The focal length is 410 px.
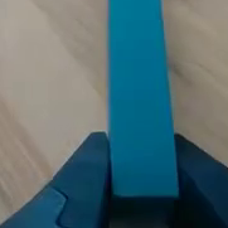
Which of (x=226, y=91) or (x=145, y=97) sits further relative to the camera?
(x=226, y=91)

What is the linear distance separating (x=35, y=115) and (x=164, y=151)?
0.041m

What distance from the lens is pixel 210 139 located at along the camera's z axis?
115 mm

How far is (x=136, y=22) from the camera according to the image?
0.342 feet

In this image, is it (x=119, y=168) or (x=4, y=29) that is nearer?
(x=119, y=168)

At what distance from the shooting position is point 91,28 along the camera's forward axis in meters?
0.130

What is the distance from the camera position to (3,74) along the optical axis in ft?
0.388

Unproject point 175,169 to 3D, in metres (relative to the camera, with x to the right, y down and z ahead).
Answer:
(0.013, 0.011, 0.086)

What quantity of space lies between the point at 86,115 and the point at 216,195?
0.169 feet

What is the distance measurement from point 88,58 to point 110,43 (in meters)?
0.025

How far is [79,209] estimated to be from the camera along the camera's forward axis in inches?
2.65

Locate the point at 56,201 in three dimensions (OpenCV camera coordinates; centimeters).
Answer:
(-1.0, 1.5, 7.0)

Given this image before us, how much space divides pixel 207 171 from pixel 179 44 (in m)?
0.058

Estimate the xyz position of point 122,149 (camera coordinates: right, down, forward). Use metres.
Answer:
(0.002, 0.007, 0.087)

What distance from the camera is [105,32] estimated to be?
0.425 feet

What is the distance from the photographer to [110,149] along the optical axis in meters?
0.087

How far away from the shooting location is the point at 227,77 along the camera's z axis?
126 mm

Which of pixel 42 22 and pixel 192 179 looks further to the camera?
pixel 42 22

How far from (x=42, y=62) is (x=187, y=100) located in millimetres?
45

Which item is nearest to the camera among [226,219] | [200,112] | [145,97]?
[226,219]

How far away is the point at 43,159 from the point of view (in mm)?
108

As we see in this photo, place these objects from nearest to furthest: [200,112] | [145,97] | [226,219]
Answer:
[226,219], [145,97], [200,112]

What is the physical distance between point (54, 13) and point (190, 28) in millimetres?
45
